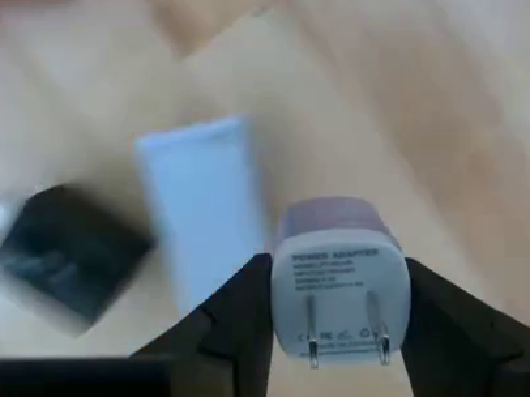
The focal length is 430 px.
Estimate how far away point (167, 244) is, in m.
0.164
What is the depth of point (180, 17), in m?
0.143
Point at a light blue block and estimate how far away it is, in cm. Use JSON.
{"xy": [205, 206], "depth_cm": 14.3}
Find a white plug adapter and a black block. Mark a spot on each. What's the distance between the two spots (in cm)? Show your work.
White plug adapter: at (341, 295), depth ≈ 8.9 cm
Black block: at (67, 255), depth ≈ 13.5 cm
Offset across the image ≈ 8.3 cm
Depth offset = 13.5 - 8.9 = 4.6 cm
Total distance = √(offset across the image² + depth offset²) = √(8.3² + 4.6²) = 9.5 cm
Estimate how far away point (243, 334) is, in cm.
6.6
